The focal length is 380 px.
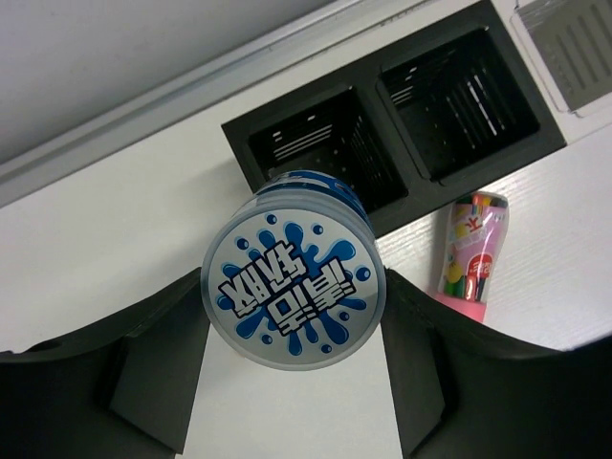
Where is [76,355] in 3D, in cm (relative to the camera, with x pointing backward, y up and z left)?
(-6.4, -2.1, 4.0)

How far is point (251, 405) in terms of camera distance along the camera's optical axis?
352 mm

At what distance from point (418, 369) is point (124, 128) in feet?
1.29

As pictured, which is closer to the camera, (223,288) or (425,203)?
(223,288)

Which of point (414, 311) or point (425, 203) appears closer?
point (414, 311)

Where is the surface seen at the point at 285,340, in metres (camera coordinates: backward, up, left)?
(-0.131, -0.039, 0.008)

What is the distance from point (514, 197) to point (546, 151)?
13.9 centimetres

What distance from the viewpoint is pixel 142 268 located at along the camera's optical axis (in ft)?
1.18

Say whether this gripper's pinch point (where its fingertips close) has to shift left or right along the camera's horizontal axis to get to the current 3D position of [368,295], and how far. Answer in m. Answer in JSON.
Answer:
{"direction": "right", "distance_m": 0.026}

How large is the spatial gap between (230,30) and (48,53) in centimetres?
16.6

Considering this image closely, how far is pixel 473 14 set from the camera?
0.755ft

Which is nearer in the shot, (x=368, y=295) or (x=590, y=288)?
(x=368, y=295)

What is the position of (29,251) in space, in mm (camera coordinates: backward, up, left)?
(-364, -22, 275)

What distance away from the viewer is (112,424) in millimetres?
73

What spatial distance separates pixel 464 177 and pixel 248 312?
0.540 feet

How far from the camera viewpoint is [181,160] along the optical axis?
0.36 m

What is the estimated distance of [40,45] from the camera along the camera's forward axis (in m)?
0.30

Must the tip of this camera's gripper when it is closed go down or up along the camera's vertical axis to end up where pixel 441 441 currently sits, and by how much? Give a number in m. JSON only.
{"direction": "down", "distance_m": 0.026}

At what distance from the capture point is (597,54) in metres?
0.30

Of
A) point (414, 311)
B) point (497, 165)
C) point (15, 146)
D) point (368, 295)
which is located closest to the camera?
point (414, 311)

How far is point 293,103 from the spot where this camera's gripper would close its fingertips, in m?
0.13

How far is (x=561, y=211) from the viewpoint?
355mm

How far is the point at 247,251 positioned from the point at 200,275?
0.069 feet

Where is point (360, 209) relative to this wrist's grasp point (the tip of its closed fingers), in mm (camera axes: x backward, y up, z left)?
(-3, 27, -27)

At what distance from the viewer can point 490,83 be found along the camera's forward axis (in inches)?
9.81

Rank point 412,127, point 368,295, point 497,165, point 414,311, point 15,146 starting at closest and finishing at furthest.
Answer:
point 414,311, point 368,295, point 497,165, point 412,127, point 15,146

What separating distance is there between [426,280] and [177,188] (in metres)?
0.25
